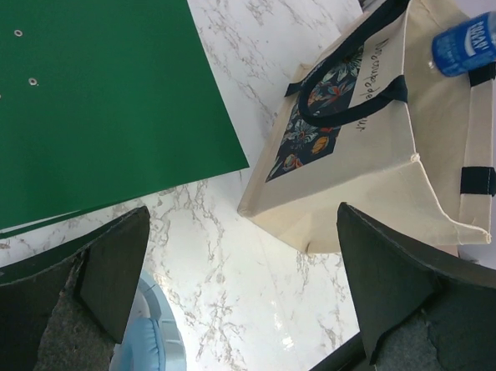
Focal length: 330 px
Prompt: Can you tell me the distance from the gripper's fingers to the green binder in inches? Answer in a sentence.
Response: The distance separating the green binder from the fingertips is 10.2 inches.

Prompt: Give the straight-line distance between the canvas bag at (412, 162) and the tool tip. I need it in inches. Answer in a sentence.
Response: The straight-line distance between the gripper tips and the canvas bag is 7.2 inches.

